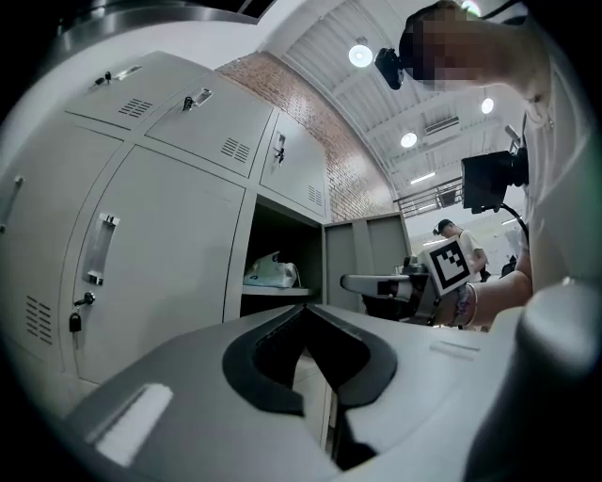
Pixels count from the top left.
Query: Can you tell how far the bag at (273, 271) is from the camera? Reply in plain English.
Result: From the lens, the bag at (273, 271) is about 0.38 m away.
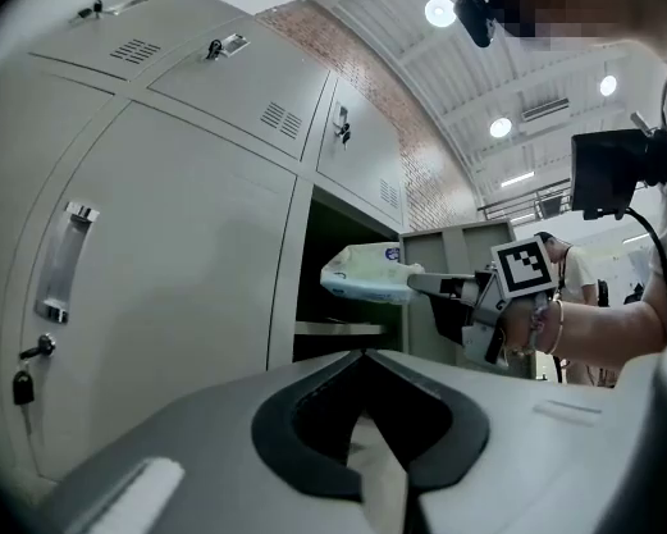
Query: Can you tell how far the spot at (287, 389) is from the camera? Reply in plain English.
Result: From the lens, the spot at (287, 389) is about 0.07 m away.
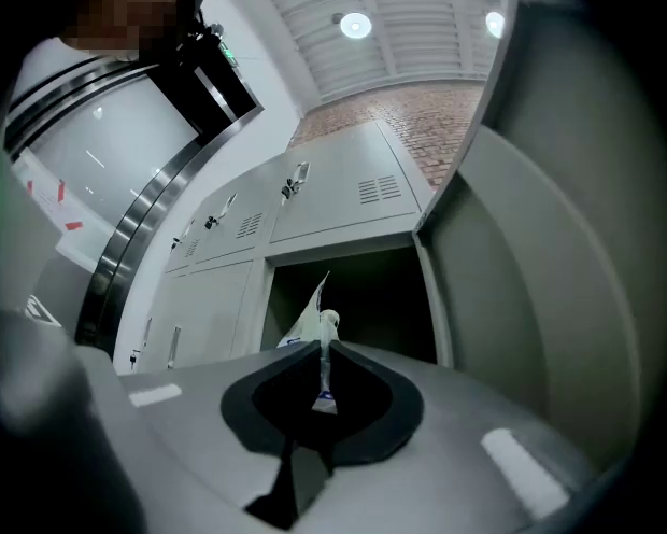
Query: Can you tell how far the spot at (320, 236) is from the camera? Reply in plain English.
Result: From the lens, the spot at (320, 236) is about 0.25 m away.
